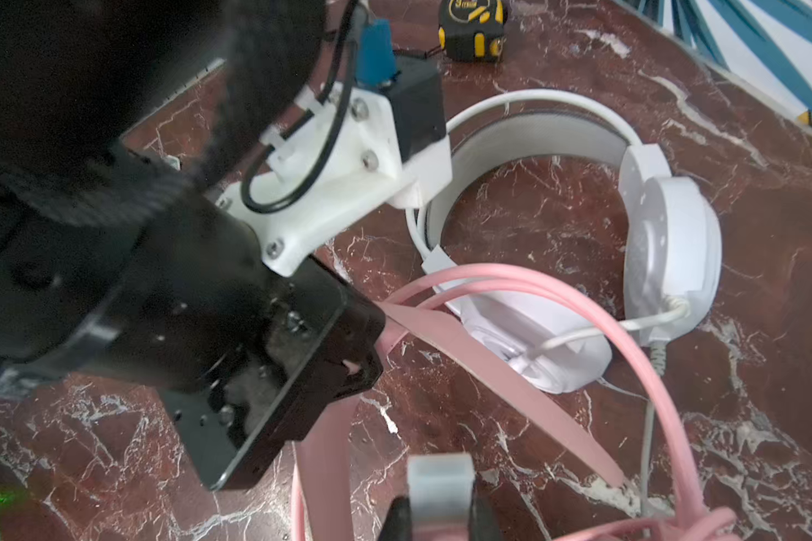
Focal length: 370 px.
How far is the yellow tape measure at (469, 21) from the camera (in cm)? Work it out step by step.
Physical span ≈ 6.2 cm
Edge pixels: (438, 21), (505, 23)
Apparent span = sqrt((505 - 438)^2 + (23 - 21)^2) = 67 px
Depth = focal length * physical span / apparent span = 370 * 6.2 / 67 = 34.2 cm
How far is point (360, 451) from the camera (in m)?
0.28
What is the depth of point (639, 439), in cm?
25.7
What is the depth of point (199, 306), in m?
0.10
